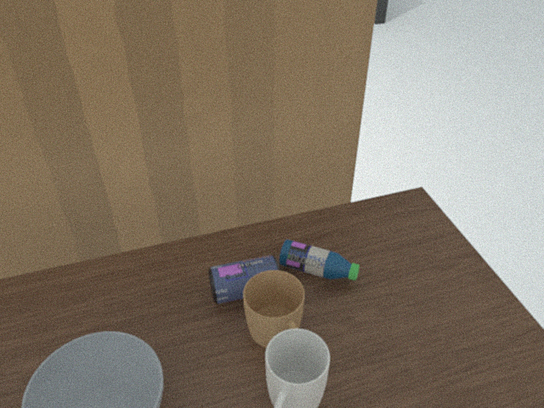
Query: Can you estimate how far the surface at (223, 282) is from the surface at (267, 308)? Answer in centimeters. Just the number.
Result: 9.2
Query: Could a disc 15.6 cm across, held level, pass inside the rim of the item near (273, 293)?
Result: No.
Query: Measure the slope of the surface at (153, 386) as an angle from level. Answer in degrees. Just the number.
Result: 53
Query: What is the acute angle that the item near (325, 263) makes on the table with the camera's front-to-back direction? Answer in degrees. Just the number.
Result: 69
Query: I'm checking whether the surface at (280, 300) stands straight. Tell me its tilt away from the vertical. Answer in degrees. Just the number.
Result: 7
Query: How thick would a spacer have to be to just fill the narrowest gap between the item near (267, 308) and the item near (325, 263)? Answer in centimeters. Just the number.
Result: 8.0
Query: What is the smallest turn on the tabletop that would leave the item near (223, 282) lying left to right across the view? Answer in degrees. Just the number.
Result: 15
